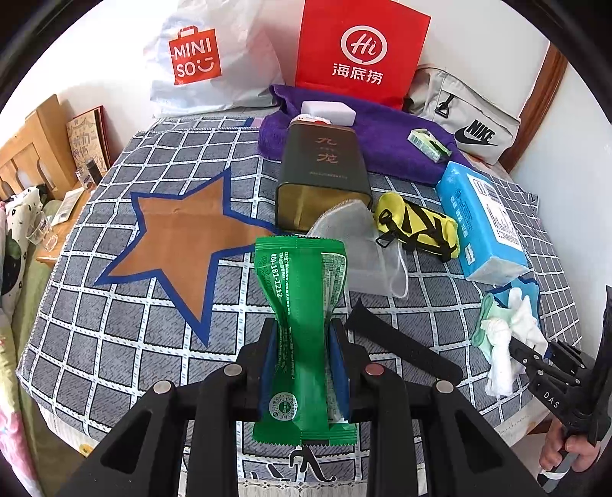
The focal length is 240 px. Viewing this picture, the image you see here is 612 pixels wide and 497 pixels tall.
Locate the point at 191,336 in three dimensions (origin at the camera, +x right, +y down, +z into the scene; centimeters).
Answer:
(-8.6, 5.5, 16.2)

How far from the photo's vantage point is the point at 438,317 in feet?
0.641

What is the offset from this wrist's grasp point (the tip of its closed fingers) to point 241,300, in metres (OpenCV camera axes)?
(-0.048, -0.008, 0.050)

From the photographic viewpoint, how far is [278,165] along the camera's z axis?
0.274 metres

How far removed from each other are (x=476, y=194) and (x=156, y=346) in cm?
37.0

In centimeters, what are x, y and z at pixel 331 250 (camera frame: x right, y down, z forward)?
(1.6, -0.8, 13.1)

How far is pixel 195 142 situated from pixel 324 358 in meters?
0.336

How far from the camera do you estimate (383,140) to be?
0.341 m

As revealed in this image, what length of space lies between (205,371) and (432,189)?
0.361 m

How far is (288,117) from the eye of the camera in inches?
11.70

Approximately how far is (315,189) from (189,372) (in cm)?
17.0

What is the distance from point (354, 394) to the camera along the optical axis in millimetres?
68

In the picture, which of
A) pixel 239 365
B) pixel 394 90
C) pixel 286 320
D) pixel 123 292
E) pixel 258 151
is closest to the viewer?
pixel 239 365

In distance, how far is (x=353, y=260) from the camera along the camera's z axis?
0.705ft

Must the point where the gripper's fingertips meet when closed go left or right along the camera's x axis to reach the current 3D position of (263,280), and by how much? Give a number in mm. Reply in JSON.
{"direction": "left", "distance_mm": 20}

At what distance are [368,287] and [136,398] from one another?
0.218m

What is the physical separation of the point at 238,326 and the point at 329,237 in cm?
10.3

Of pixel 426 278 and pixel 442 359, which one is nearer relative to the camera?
pixel 442 359

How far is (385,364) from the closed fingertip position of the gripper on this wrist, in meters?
0.090

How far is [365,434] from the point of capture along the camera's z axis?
139mm

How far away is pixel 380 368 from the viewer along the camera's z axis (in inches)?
2.95

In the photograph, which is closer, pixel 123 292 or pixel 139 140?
pixel 123 292

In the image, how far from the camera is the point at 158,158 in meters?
0.262

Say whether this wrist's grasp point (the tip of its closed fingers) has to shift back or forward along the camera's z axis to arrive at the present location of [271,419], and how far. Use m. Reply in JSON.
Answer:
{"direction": "back", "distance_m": 0.046}

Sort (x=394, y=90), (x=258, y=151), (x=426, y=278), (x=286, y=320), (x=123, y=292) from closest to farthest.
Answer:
(x=286, y=320) < (x=123, y=292) < (x=426, y=278) < (x=258, y=151) < (x=394, y=90)

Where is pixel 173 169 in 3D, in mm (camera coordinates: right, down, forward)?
(-167, -126, 254)

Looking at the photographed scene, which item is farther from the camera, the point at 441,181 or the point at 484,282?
the point at 441,181
